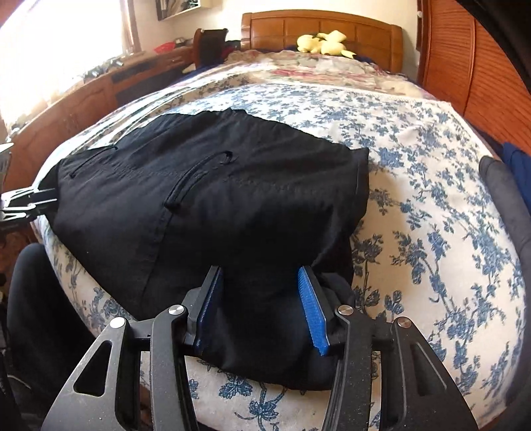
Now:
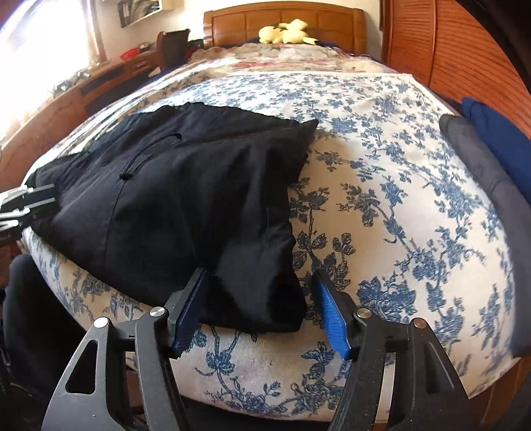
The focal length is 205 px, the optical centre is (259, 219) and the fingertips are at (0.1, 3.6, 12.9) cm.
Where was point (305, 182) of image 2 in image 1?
[359, 227]
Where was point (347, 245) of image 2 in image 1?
[398, 304]
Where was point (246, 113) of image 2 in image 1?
[296, 133]
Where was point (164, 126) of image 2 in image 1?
[206, 134]
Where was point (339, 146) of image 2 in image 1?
[388, 183]
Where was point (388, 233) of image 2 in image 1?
[433, 291]
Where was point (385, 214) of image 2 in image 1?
[431, 269]
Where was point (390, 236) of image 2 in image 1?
[434, 295]
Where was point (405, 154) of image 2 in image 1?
[447, 197]
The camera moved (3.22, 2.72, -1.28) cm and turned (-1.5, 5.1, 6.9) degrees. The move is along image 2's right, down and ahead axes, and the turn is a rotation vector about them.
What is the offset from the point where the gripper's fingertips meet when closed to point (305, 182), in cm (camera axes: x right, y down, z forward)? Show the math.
Match in image 1: (359, 227)
Lens distortion: too large to triangulate
Estimated depth ≈ 19.2 cm
Right of the camera ≈ 4.5 cm
Down from the camera ≈ -3.5 cm
Offset = (right, down, depth) - fingertips = (4.5, -3.5, 19.2) - (0.1, 3.6, 12.9) = (4.4, -7.1, 6.3) cm
Would closing now pinch that exact spot? no
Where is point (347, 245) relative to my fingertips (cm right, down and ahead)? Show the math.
Match in image 1: (398, 304)
Lens distortion: too large to triangulate
Estimated depth ≈ 13.5 cm
Right of the camera ≈ 6.3 cm
Down from the camera ≈ 1.9 cm
Offset = (right, down, depth) - fingertips = (6.3, 1.9, 13.5) - (0.1, 3.6, 12.9) = (6.2, -1.7, 0.6) cm
Would closing now pinch that exact spot? no
